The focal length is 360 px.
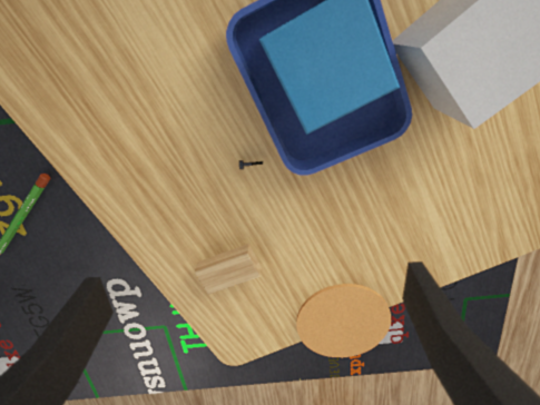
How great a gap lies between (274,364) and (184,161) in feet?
0.75

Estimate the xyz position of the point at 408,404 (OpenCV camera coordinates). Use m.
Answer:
(0.522, 0.759, 1.340)

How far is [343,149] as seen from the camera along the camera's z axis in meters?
0.25

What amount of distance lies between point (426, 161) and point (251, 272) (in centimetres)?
16.4

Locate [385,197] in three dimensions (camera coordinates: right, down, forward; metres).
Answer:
(0.093, -0.004, 0.282)

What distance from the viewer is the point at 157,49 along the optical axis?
0.776ft

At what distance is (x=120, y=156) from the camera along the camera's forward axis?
0.887ft

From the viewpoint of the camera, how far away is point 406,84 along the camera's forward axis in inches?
9.57

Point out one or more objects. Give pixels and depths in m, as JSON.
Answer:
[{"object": "tray", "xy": [344, 130], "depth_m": 0.255}, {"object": "cube", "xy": [482, 45], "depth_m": 0.179}, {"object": "pencil", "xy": [21, 214], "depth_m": 0.287}, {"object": "bolt", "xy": [248, 164], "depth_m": 0.266}, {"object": "coaster", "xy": [343, 320], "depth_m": 0.335}, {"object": "block", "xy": [331, 59], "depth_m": 0.183}]

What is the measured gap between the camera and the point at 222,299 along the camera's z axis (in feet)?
1.08

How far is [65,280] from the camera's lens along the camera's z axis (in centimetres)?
32.4

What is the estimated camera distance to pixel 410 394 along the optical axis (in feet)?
4.31

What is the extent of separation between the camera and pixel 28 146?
10.58 inches

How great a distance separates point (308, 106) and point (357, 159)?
90mm
